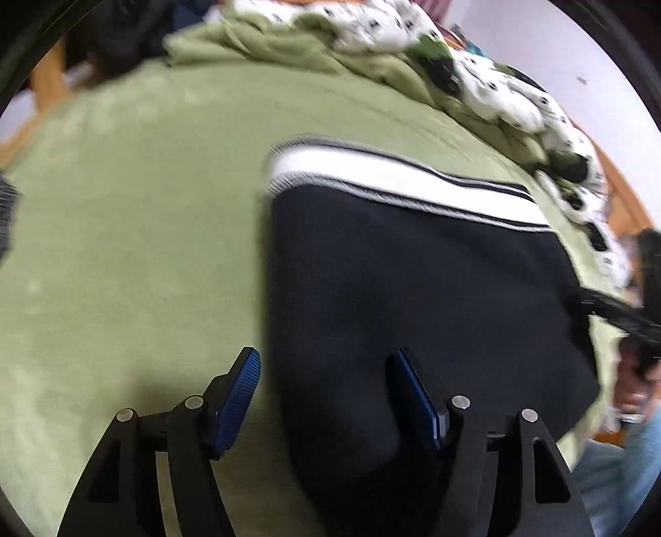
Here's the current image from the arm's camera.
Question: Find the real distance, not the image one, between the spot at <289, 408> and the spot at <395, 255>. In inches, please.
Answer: 3.9 inches

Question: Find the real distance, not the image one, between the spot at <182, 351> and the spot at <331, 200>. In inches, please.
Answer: 4.7 inches

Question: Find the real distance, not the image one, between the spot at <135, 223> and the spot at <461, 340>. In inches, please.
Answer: 8.9 inches

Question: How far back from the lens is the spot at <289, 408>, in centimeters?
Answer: 10.4 centimeters

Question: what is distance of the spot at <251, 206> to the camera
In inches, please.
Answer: 6.7 inches

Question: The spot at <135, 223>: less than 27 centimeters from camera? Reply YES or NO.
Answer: YES

